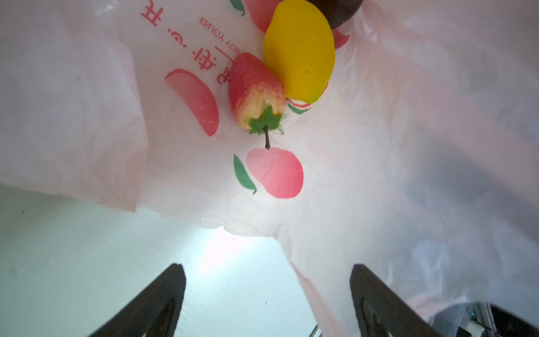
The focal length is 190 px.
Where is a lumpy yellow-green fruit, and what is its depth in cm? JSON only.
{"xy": [298, 40], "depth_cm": 16.1}
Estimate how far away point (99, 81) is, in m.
0.143
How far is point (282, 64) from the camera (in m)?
0.172
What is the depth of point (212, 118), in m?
0.183
